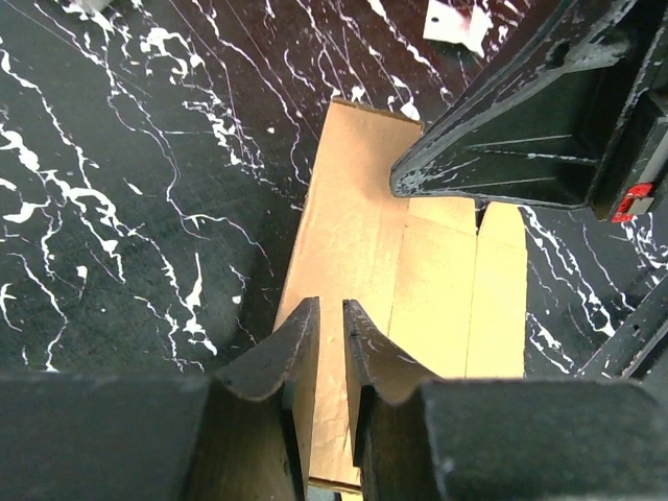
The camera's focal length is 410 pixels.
Q: Can you estimate how far the spot at (x=62, y=327) is from the spot at (x=95, y=118) in cm?
A: 13.3cm.
Q: Range to the spot at (x=550, y=76) in cm?
A: 12.9cm.
Q: i need the depth for the spot at (x=272, y=371)
Report lengths in cm.
A: 8.0cm.
